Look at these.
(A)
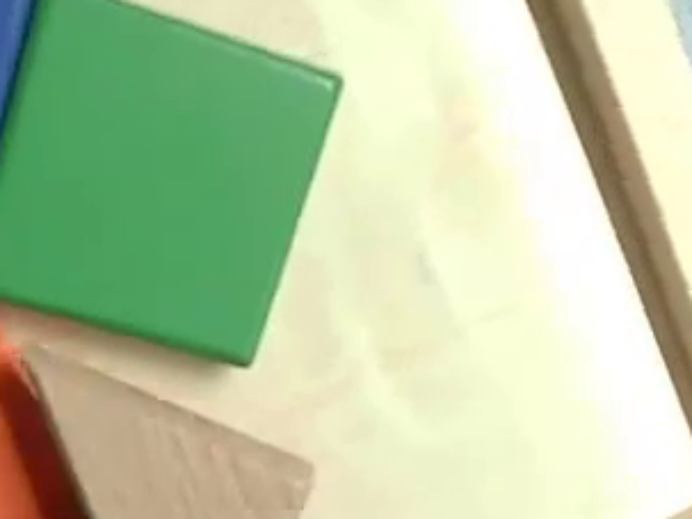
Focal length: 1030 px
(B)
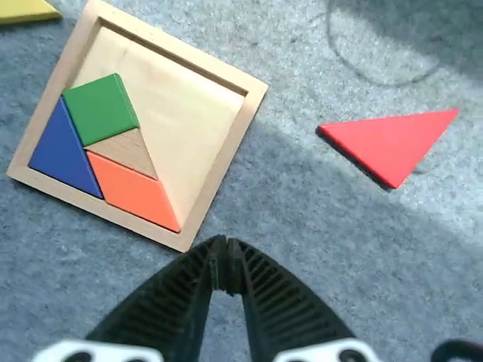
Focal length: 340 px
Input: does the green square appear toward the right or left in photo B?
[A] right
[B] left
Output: [B] left
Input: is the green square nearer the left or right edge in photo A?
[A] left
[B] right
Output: [A] left
